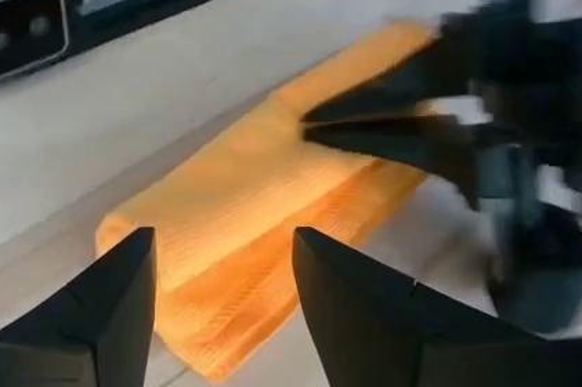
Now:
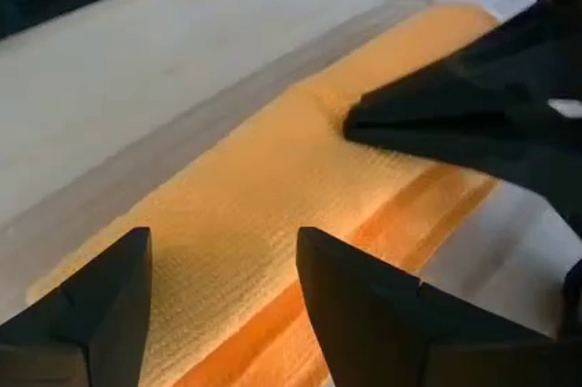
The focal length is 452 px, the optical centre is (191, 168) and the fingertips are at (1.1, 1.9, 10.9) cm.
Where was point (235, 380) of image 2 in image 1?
[239, 301]
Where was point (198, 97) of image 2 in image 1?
[226, 102]
